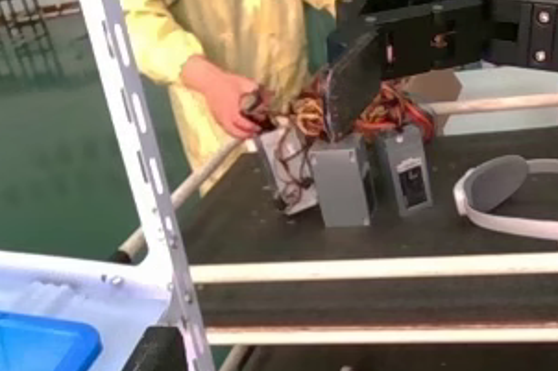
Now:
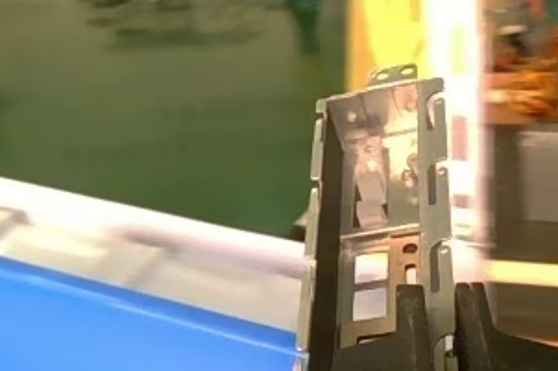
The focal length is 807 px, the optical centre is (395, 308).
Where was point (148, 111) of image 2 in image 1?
[12, 156]
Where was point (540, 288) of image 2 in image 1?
[325, 282]
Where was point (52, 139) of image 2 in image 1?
out of view
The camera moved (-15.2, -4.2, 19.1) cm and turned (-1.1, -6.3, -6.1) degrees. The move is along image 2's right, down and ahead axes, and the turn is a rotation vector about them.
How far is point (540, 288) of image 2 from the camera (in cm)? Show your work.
Match in image 1: (325, 282)
Lens distortion: small
Without the rotation = (325, 282) rotated by (1.1, 6.3, 6.1) degrees = (418, 264)
Disparity in x = 418 - 540 = -122 px
Pixels from centre = 418 - 395 = 23 px
Depth = (focal length × move right - pixels from centre × move ahead) / disparity = (807 × (-15.2) - 23 × 19.1) / (-122) = (-12266.4 - 439.3) / (-122) = -12705.7 / (-122) = 104.1 cm
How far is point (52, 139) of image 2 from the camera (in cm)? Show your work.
Match in image 1: out of view, so can't triangulate
Depth ≈ 379.2 cm
